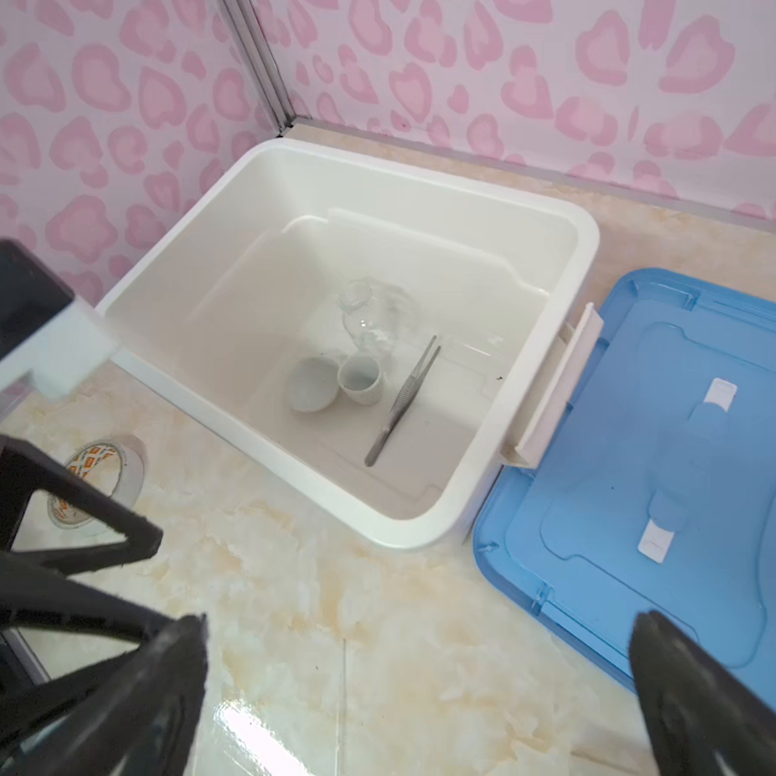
Which of the gripper's sides, left or right, faces away from the blue lid from the wrist camera's view?
A: left B: right
A
If I add a logo on one half, which half keeps it off the blue lid, right or left?
A: left B: right
A
